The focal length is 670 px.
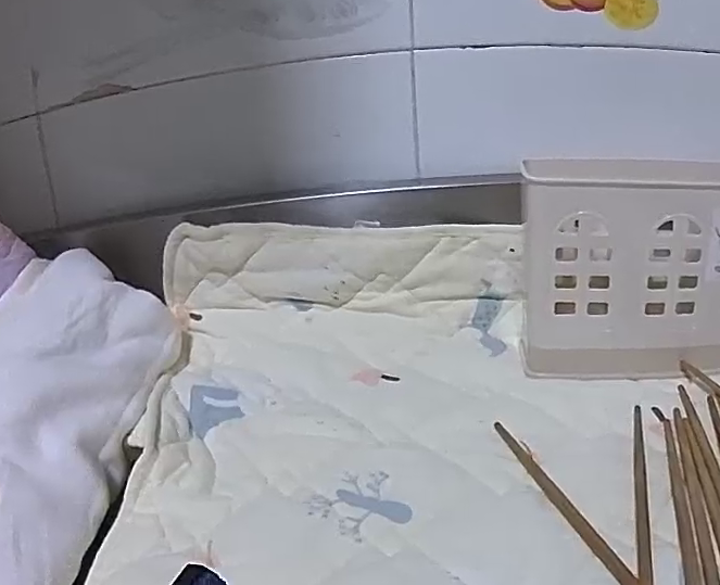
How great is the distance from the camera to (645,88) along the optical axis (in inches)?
19.92

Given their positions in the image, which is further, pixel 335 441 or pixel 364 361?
pixel 364 361

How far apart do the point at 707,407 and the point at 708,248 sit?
107mm

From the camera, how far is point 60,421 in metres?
0.375

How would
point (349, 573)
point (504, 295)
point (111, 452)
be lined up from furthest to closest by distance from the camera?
1. point (504, 295)
2. point (111, 452)
3. point (349, 573)

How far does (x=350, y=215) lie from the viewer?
53.4 cm

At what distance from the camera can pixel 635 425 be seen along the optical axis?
1.263 feet

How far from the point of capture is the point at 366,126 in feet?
1.759

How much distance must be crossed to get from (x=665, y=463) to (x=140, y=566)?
0.303 meters

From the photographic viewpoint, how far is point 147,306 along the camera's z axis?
0.493 m

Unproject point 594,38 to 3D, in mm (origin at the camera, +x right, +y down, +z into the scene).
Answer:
(179, -212, 494)

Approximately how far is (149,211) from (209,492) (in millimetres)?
284

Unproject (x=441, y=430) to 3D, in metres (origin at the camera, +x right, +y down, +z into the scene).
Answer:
(0.050, 0.086, 0.412)

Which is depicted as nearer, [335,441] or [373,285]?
[335,441]

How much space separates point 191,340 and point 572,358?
30.2 centimetres

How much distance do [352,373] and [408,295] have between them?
0.088 meters

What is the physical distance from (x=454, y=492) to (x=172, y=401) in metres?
0.210

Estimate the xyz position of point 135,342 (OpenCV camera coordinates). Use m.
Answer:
(-0.166, 0.032, 0.472)

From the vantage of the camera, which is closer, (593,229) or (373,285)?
(593,229)

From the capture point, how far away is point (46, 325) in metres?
0.432

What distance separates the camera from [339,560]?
319 millimetres

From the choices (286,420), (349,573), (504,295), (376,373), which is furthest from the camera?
(504,295)

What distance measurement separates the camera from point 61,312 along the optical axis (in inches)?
17.49
